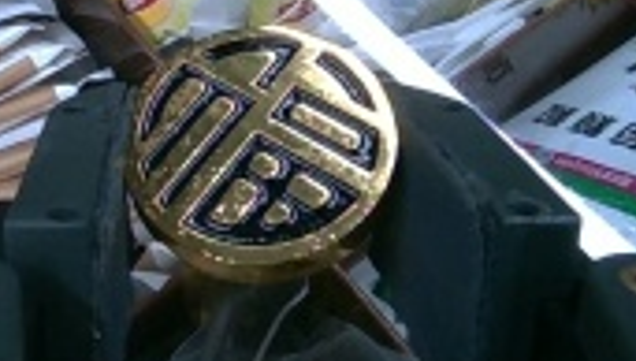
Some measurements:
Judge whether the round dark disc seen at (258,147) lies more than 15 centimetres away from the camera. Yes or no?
no

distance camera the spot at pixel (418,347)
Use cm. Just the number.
9.4

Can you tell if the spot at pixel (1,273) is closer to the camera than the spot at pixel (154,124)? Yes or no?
yes

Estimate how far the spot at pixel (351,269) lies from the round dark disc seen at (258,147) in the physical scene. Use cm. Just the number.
3.9

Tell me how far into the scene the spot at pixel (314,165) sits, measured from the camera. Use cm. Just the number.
9.1

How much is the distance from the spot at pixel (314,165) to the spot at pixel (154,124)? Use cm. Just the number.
1.9

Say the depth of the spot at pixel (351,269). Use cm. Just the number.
12.6

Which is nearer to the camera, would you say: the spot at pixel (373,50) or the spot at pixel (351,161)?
spot at pixel (351,161)

